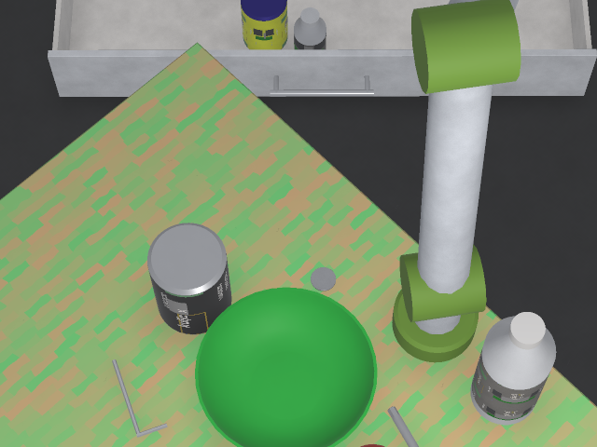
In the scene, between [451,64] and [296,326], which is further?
[296,326]

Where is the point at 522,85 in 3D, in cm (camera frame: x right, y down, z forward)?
(35.8, -22.1, 236.1)

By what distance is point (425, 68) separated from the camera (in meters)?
1.07

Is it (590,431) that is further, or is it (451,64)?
(590,431)

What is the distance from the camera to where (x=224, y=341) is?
143.2cm

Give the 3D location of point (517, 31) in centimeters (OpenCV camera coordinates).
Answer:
(15.7, -13.8, 106.1)

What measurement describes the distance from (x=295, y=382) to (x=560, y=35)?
1.19 metres

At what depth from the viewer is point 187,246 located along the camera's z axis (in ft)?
4.52

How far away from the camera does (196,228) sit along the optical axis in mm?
1386

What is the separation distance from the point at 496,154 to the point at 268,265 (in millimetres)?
954

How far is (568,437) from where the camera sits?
1.41 meters

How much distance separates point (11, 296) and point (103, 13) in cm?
107.3

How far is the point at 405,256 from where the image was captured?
1358 mm

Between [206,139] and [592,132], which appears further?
[592,132]

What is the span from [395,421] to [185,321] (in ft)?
0.73

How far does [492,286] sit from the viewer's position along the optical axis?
2267mm

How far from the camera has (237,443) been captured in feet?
4.48
